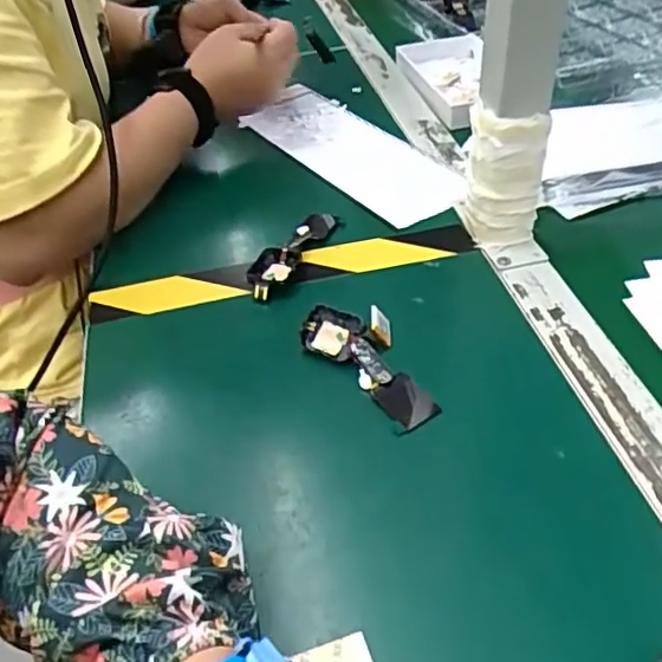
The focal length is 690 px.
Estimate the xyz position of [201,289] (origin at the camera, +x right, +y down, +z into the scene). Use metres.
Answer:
(-0.099, -0.032, 0.526)

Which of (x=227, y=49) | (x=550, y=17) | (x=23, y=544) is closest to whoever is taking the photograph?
(x=23, y=544)

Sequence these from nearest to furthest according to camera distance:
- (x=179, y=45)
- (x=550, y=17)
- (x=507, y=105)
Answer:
(x=550, y=17) < (x=507, y=105) < (x=179, y=45)

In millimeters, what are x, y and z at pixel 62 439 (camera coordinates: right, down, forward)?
(-124, 50, 317)

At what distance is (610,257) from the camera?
559mm

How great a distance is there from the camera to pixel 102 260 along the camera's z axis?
69.9cm

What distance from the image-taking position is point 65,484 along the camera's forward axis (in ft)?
0.981

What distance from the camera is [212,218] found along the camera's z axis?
0.662 metres

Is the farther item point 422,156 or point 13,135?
point 422,156

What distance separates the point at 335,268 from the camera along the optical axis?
53.2cm

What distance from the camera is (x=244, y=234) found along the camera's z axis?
664 millimetres

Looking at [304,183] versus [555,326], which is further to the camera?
[304,183]

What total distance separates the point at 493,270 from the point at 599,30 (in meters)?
0.505

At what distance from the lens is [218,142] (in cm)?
67.9

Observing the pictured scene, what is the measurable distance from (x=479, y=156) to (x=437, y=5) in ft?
1.741

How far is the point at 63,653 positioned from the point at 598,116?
0.615m

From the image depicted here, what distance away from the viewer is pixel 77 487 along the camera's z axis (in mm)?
298

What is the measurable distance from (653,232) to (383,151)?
0.824 ft

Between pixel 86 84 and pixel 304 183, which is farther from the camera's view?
pixel 304 183

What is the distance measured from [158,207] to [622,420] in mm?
461

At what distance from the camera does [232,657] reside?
243 mm

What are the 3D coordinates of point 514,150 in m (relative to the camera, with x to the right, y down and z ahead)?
(0.126, -0.124, 0.473)

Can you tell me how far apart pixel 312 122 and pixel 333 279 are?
0.886 feet
